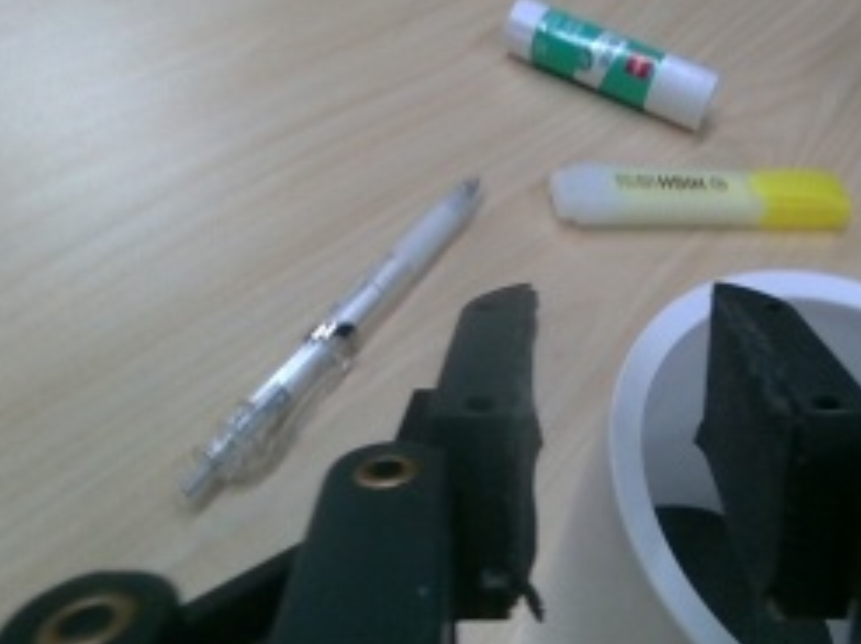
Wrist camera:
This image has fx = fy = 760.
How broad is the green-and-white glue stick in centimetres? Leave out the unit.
2.6

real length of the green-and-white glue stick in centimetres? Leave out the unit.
9.6

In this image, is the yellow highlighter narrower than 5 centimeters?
Yes

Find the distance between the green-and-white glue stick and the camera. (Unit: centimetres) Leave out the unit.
32.3

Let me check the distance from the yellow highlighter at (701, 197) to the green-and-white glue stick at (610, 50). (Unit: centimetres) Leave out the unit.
8.2

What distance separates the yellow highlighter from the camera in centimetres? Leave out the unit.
28.8

